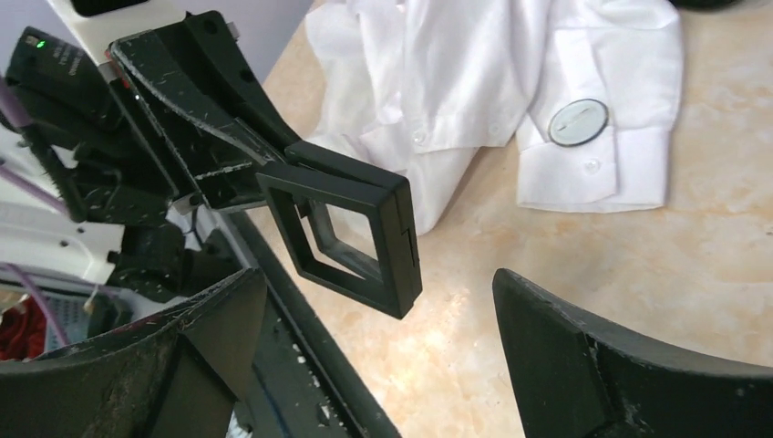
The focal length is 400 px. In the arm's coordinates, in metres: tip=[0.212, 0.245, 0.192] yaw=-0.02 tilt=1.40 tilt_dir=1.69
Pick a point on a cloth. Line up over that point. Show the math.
Cloth: at (455, 73)
Spot straight below the gripper: (535, 345)
Error right in the image ≈ -0.005 m
Error up in the image ≈ 0.205 m
Image right, in the arm's axes = (cos(yaw), sin(yaw)) = (cos(-0.02), sin(-0.02)) = (1.000, -0.020)
Image up, in the arm's axes = (-sin(yaw), cos(yaw)) = (0.020, 1.000)
Move = error right * image right + error up * image up = -0.005 * (1.000, -0.020) + 0.205 * (0.020, 1.000) = (-0.001, 0.205) m
New position = tip + move = (0.212, 0.245) + (-0.001, 0.205) = (0.211, 0.450) m
Length of the move = sqrt((-0.001)^2 + 0.205^2) = 0.205 m
Lined up before the move (within 0.02 m)? 0.205 >= 0.02, so no
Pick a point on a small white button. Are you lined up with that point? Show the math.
Small white button: at (592, 164)
Spot straight below the gripper: (535, 345)
Error right in the image ≈ 0.067 m
Error up in the image ≈ 0.118 m
Image right, in the arm's axes = (cos(yaw), sin(yaw)) = (cos(-0.02), sin(-0.02)) = (1.000, -0.020)
Image up, in the arm's axes = (-sin(yaw), cos(yaw)) = (0.020, 1.000)
Move = error right * image right + error up * image up = 0.067 * (1.000, -0.020) + 0.118 * (0.020, 1.000) = (0.069, 0.117) m
New position = tip + move = (0.212, 0.245) + (0.069, 0.117) = (0.281, 0.362) m
Length of the move = sqrt(0.069^2 + 0.117^2) = 0.136 m
Lined up (within 0.02 m)? 0.136 >= 0.02, so no
